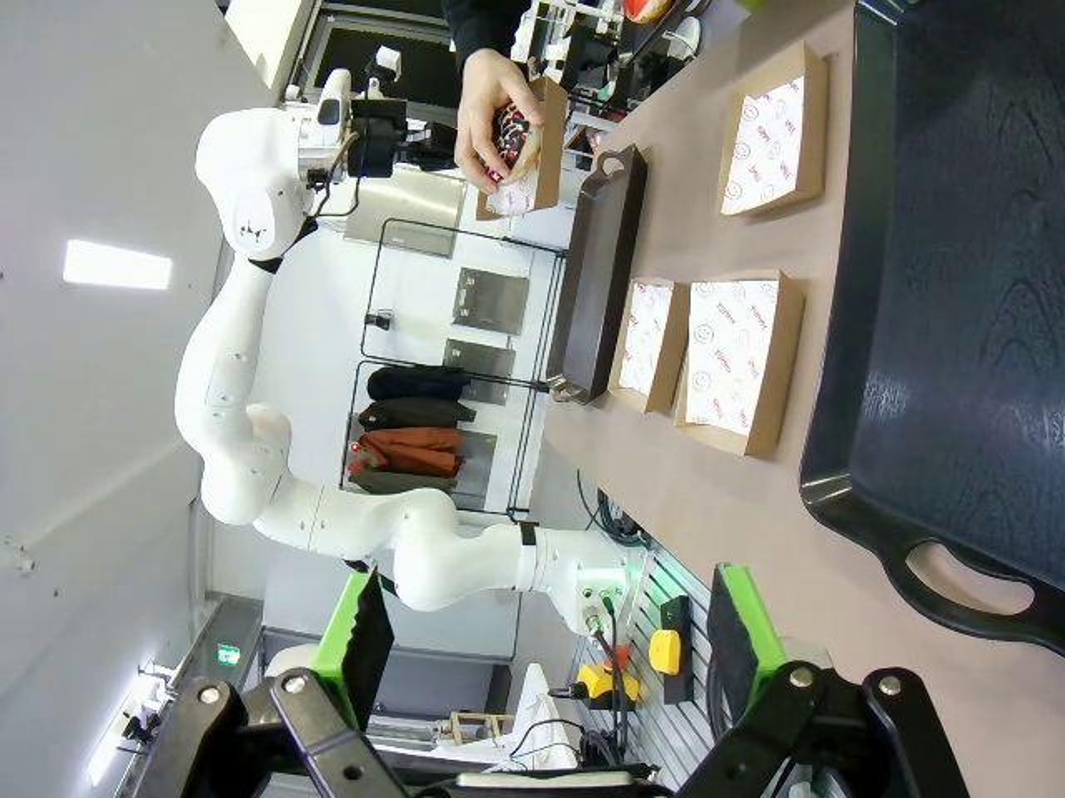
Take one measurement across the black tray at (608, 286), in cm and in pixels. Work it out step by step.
True span ≈ 40.8 cm
Opposite edges: (573, 399), (618, 154)
Span in pixels = √((618 − 573)² + (399 − 154)²) = 249 px
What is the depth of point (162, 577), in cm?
342.2
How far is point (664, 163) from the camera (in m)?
0.750
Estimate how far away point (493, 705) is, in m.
4.321
